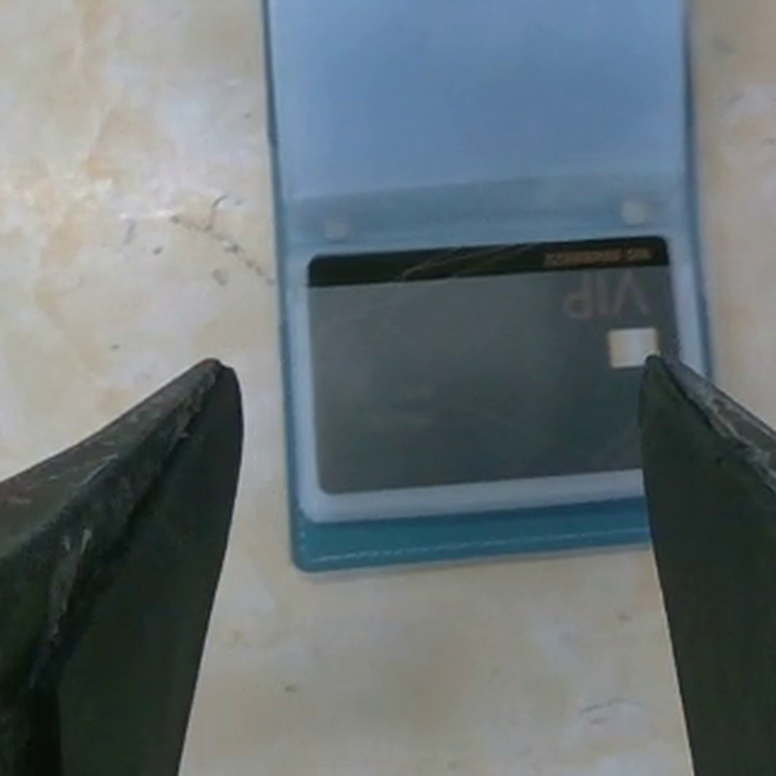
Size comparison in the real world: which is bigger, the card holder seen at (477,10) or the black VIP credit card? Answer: the card holder
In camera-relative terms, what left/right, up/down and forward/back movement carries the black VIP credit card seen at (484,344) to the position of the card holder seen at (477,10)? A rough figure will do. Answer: left 0 inches; up 3 inches; back 0 inches
